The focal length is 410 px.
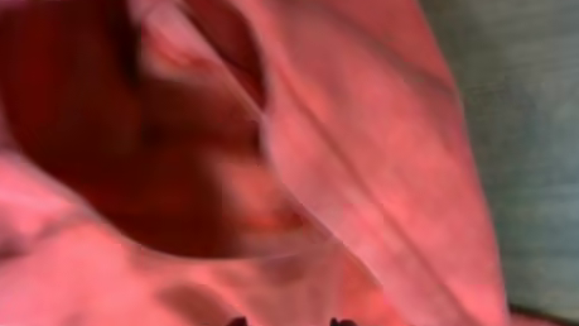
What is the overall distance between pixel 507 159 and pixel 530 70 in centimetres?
2.7

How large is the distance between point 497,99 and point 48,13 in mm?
149

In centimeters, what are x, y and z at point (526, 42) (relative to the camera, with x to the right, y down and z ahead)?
(6.5, -3.3, 11.1)

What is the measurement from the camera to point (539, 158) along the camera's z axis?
0.12 metres

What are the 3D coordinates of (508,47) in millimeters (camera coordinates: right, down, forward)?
(61, -32, 113)

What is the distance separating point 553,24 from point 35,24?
0.537 feet

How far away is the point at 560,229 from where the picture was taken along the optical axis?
12.8 cm

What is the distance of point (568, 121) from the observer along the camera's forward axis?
0.380 ft

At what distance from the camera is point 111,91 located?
15.0 centimetres

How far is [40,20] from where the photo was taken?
146 millimetres

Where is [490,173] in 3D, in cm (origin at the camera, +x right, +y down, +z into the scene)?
(6.4, 0.3, 12.8)

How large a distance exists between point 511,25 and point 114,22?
122mm

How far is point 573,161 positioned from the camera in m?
0.12

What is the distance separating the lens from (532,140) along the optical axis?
120 mm

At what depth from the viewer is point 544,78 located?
113 millimetres

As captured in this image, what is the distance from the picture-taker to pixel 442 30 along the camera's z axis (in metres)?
0.12
